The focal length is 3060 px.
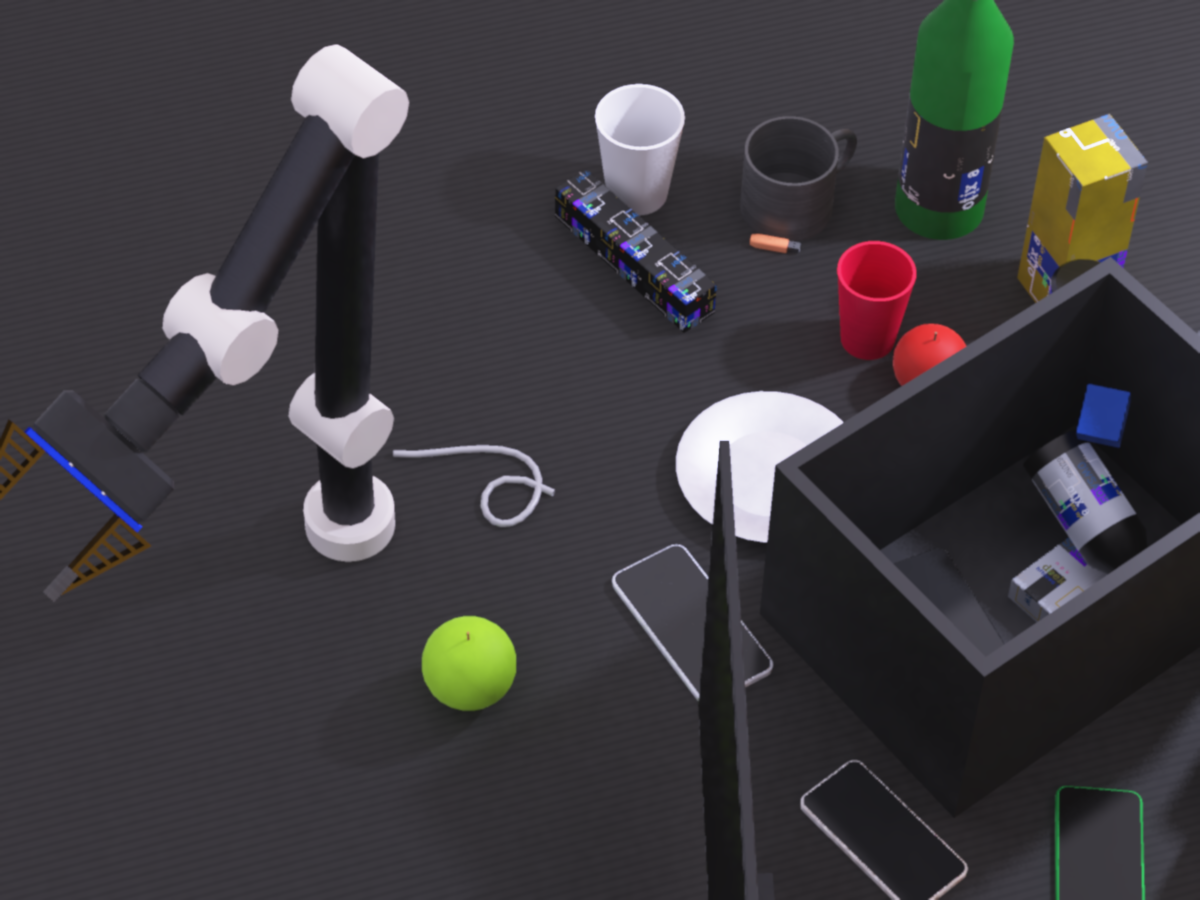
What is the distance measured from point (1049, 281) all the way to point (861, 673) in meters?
0.496

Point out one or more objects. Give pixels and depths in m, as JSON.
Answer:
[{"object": "mug", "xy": [792, 176], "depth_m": 3.020}]

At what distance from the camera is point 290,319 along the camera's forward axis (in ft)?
9.529

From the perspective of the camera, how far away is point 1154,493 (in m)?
2.785

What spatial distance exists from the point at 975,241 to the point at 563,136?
423 millimetres

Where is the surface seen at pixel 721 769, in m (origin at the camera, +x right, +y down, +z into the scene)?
(0.090, 0.236, 2.259)

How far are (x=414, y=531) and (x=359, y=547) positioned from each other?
2.47 inches

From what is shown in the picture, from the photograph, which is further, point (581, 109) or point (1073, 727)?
point (581, 109)

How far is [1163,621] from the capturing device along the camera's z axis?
102.03 inches

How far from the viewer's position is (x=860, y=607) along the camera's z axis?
2.535 meters

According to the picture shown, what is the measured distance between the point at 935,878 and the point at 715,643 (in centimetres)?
36.5

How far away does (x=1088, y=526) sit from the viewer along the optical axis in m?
2.668

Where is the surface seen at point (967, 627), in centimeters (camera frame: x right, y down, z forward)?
(32.3, 15.6, 269.1)

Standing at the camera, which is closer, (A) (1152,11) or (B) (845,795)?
(B) (845,795)

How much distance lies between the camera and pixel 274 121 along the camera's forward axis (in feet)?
10.034

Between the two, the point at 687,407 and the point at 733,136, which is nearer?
the point at 687,407

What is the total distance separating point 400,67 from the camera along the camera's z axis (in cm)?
310.6

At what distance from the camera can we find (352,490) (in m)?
2.678
